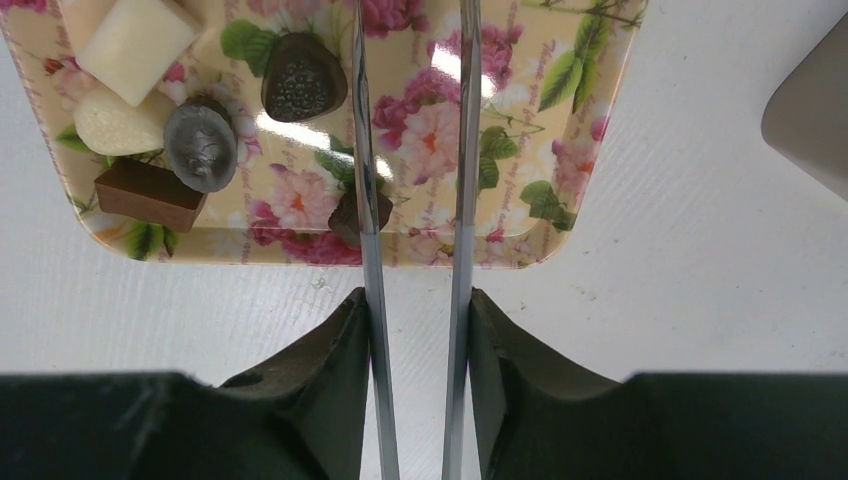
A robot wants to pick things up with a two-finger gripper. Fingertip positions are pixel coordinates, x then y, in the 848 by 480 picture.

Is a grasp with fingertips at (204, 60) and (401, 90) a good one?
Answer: No

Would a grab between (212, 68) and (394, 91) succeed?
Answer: No

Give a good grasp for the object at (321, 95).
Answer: [[238, 42], [370, 113]]

